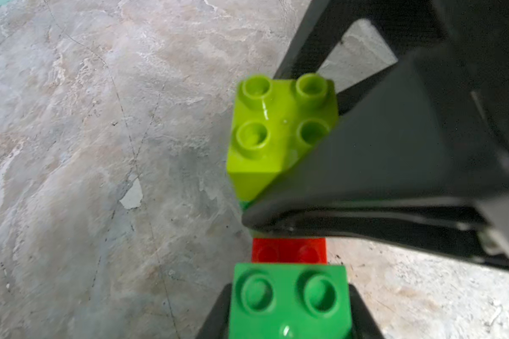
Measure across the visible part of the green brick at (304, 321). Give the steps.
Real size ~ 3.0 cm
Edges: (229, 321), (351, 321)
Size in the image = 351 - 229 = 122 px
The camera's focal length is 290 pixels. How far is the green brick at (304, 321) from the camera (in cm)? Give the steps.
Depth = focal length * real size / size in the image = 290 * 3.0 / 122 = 7.1 cm
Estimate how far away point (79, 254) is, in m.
0.181
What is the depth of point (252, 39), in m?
0.287
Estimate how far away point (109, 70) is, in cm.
27.0
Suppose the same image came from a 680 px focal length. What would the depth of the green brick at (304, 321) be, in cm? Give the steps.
Depth = focal length * real size / size in the image = 680 * 3.0 / 122 = 16.7 cm
